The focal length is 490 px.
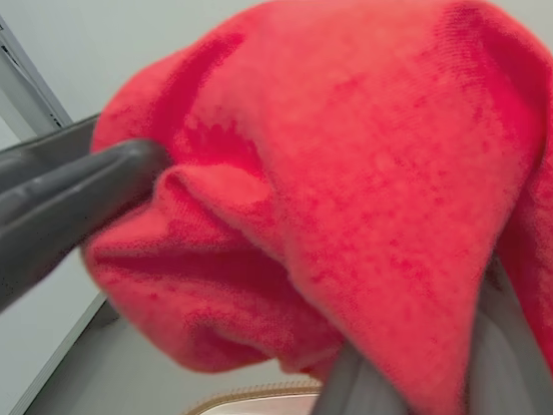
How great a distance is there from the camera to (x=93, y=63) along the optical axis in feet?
2.768

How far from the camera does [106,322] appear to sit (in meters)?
0.981

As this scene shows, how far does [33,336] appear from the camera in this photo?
80.9cm

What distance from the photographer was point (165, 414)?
2.505 ft

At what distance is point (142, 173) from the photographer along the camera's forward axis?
11.3 centimetres

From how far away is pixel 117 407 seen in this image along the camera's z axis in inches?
32.28

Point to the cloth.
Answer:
(382, 167)

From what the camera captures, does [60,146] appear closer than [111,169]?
No

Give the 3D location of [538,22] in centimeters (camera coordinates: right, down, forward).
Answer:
(33.2, -24.1, 56.4)

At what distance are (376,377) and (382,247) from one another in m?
0.018

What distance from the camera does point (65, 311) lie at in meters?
0.856

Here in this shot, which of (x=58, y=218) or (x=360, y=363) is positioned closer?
(x=360, y=363)

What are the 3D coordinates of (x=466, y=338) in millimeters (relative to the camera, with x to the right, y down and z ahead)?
(27, 19, 68)

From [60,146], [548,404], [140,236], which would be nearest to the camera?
[548,404]

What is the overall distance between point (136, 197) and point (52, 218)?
0.049ft

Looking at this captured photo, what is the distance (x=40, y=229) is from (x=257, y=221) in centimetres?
4.5

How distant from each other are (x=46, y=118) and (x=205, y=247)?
870 mm

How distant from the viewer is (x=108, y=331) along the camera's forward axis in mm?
971
